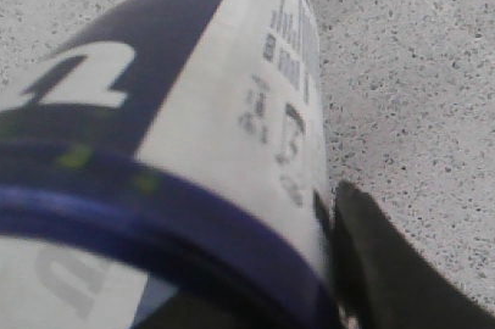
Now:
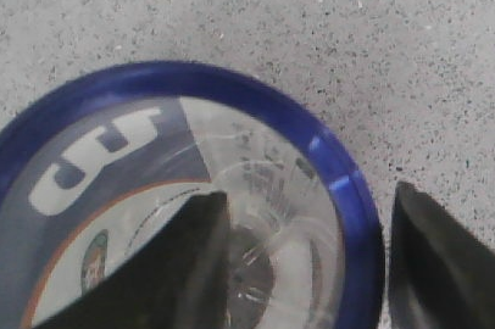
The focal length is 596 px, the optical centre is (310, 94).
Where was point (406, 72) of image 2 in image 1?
out of view
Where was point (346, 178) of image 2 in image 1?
moved
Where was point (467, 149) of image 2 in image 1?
out of view
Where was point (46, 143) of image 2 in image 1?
moved
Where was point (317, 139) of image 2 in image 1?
moved
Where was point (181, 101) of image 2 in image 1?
moved
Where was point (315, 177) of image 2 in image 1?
moved
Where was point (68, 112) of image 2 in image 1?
moved
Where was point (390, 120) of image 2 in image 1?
out of view
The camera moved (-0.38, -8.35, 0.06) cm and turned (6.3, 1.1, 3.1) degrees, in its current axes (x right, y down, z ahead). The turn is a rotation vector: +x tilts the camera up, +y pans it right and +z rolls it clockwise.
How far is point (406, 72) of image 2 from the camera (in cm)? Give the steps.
Match in image 1: out of view, so can't triangulate
Depth ≈ 35.9 cm
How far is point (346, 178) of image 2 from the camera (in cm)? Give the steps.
Match in image 1: it moved, so can't triangulate
Depth ≈ 12.6 cm
